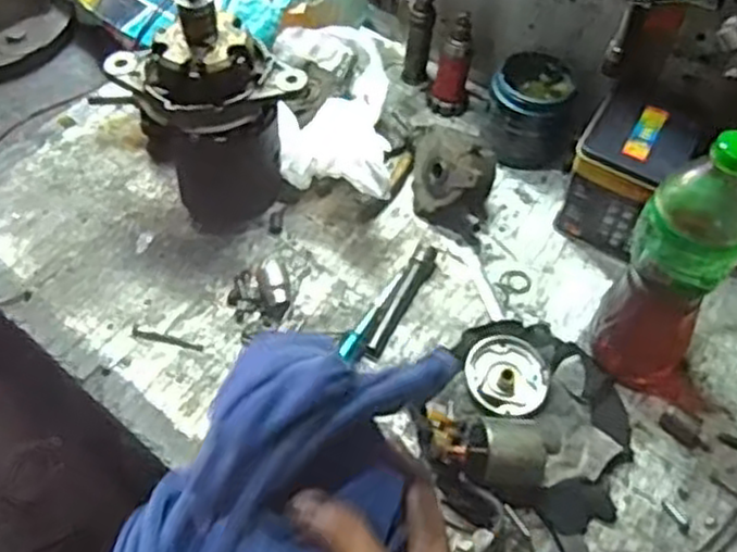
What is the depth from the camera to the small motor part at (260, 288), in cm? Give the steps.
Edges: (267, 258), (266, 328)
True size parallel to the image plane ~ 6.8 cm
Size in pixels = sqrt((267 - 266)**2 + (328 - 258)**2) = 70 px
Focal length ~ 790 px
Distance from the camera = focal length * true size / size in pixels = 790 * 6.8 / 70 = 76.7 cm
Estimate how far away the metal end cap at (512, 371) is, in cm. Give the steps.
Edges: (463, 377), (550, 377)
True size parallel to the image plane ~ 7.8 cm
Size in pixels = 550 - 463 = 87 px
Distance from the camera = focal length * true size / size in pixels = 790 * 7.8 / 87 = 70.8 cm
